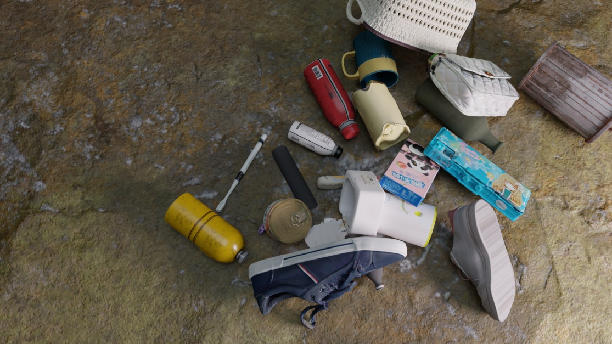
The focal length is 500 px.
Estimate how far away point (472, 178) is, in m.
0.999
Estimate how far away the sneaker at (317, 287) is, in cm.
90.4
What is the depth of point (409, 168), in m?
0.978
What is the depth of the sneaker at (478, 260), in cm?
97.1
